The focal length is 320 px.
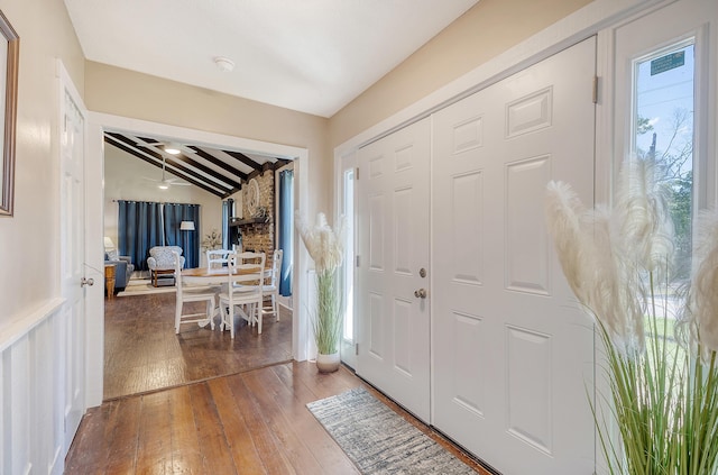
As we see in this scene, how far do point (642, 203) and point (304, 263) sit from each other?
2.59 meters

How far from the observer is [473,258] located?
171 centimetres

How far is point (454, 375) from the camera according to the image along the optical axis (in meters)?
1.83

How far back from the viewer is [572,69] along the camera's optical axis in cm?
131

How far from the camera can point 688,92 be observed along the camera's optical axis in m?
1.04

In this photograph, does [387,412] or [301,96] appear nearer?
[387,412]

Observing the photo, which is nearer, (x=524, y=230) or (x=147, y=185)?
(x=524, y=230)

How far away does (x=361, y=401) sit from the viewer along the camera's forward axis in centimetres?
232

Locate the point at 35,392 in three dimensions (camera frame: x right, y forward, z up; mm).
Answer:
(-1305, 1279, -624)

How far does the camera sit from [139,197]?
30.0 ft

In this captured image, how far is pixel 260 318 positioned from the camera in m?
4.07

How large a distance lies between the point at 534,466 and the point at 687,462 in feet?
2.52

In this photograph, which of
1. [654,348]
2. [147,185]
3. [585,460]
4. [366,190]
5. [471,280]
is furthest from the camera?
[147,185]

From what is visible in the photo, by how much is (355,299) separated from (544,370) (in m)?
1.61

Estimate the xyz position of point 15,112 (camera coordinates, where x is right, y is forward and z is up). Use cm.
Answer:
(-117, 108, 42)

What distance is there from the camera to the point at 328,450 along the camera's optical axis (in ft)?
5.89

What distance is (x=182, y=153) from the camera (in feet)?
23.7

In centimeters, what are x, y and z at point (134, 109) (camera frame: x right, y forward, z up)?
(-168, 238, 96)

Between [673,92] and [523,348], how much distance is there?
113 cm

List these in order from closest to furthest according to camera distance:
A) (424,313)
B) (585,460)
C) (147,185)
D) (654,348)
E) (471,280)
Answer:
(654,348) < (585,460) < (471,280) < (424,313) < (147,185)

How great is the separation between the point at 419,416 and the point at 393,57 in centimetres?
240

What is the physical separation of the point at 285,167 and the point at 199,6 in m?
3.75

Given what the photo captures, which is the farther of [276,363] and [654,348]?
[276,363]
